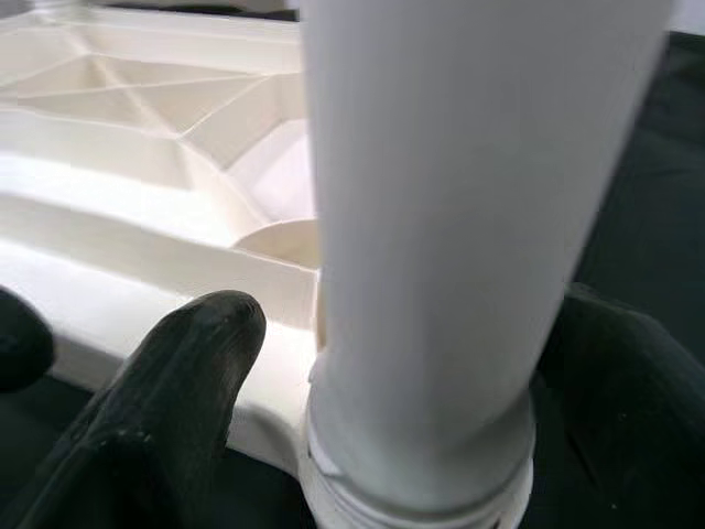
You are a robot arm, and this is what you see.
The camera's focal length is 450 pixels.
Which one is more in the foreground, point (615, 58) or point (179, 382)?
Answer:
point (615, 58)
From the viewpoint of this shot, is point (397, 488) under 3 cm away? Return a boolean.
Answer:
False
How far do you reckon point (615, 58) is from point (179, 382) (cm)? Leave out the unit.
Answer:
6.2
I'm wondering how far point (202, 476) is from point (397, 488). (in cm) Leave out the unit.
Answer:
3.1
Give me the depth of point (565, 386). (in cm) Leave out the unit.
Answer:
7.3
